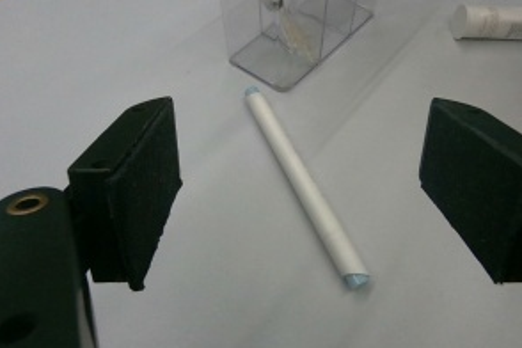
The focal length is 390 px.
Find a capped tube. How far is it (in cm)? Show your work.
Pixel: (515, 20)
Edge pixels: (514, 39), (515, 7)
Size in pixels = sqrt((515 - 514)^2 + (39 - 7)^2) = 32 px
Physical size ≈ 2.4 cm
Distance from the camera = focal length * physical size / size in pixels = 390 * 2.4 / 32 = 29.2 cm
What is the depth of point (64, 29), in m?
0.330
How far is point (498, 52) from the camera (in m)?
0.302
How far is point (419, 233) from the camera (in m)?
0.214
